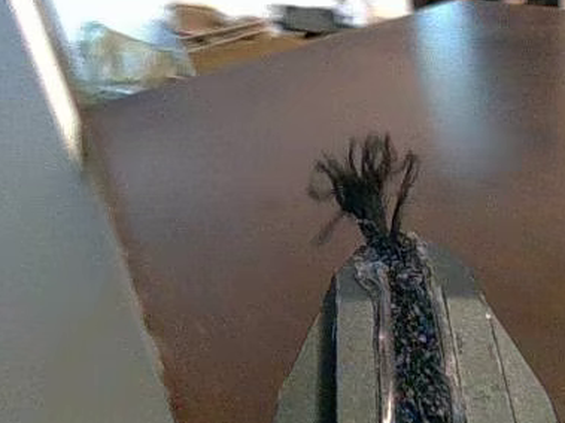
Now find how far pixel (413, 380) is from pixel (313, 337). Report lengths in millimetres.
16 millimeters
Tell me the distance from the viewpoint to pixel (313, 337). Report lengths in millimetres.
85 millimeters
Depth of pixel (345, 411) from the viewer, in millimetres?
72 millimeters
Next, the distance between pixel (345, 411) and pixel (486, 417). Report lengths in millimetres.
17 millimeters
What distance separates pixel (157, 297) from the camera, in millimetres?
378 millimeters
